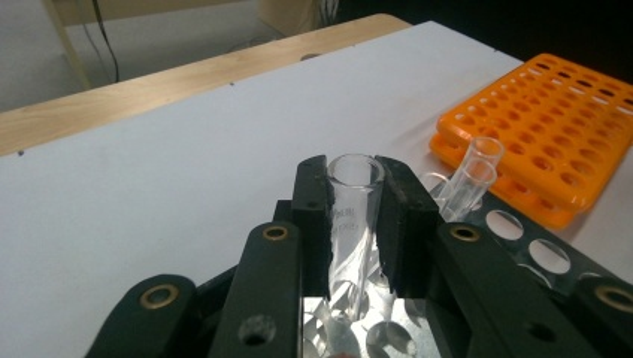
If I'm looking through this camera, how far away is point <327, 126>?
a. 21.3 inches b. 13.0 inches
b

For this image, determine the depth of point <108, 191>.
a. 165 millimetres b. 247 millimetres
b

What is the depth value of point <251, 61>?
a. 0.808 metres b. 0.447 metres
b

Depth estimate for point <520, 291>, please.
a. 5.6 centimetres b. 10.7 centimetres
a

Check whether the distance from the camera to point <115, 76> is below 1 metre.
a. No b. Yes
a

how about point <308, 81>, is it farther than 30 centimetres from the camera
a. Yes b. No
a

